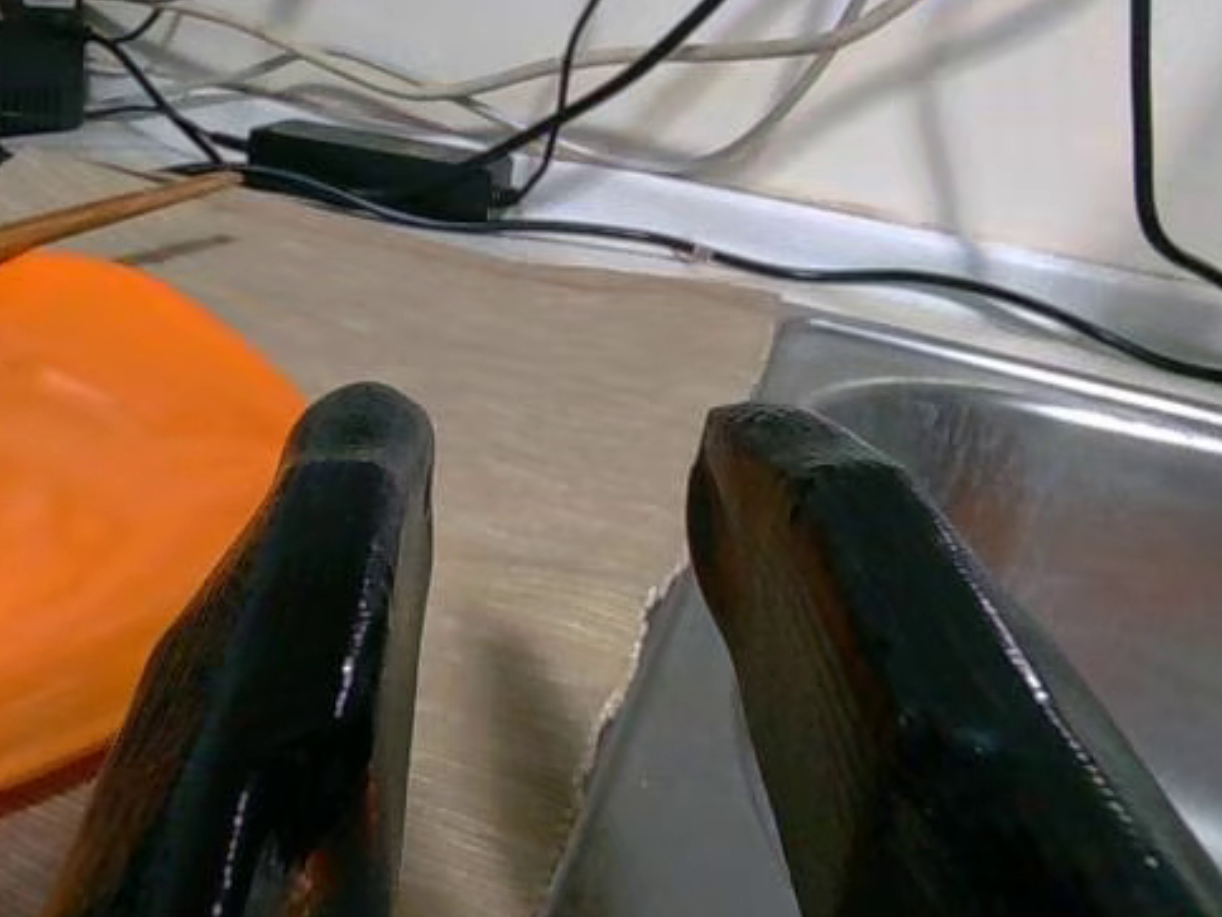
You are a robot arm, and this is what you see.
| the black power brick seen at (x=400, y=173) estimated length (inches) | 5.5 |
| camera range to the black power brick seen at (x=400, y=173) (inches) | 20.4 |
